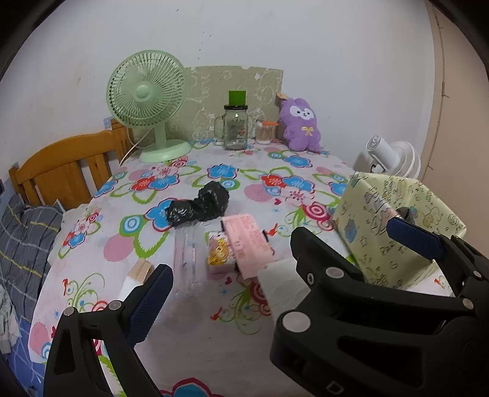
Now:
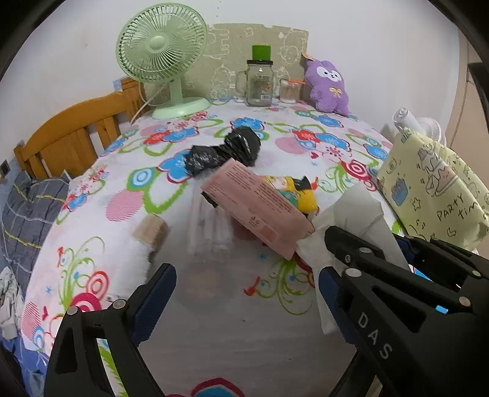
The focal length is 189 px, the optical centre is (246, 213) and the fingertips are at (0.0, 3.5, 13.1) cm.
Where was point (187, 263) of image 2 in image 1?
[171, 297]
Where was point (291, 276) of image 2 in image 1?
[245, 307]
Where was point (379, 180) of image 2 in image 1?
[334, 220]
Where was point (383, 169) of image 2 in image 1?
[337, 210]
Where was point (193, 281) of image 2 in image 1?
[174, 309]
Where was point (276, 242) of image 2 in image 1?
[236, 281]
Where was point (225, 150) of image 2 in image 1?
[198, 204]
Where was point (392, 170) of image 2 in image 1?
[344, 212]
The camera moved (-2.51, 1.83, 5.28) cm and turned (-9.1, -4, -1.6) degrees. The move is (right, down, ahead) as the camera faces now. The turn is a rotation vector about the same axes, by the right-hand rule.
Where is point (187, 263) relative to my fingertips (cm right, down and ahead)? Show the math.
Same point in image 1: (171, 297)
Lens distortion: too large to triangulate
Depth by eye: about 14.8 cm
Right of the camera: about -4.9 cm
Down from the camera: about 4.2 cm
From the fingertips = (right, down, depth) - fingertips = (-4.9, 4.2, 14.8) - (0.0, 3.5, 13.1) = (-4.9, 0.7, 1.7) cm
Between the fingers? no
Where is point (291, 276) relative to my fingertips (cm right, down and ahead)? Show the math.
Same point in image 1: (245, 307)
Lens distortion: too large to triangulate
Depth by eye: about 14.1 cm
Right of the camera: about 3.5 cm
Down from the camera: about 5.0 cm
From the fingertips = (right, down, depth) - fingertips = (3.5, 5.0, 14.1) - (0.0, 3.5, 13.1) = (3.5, 1.5, 1.0) cm
Between the fingers? maybe
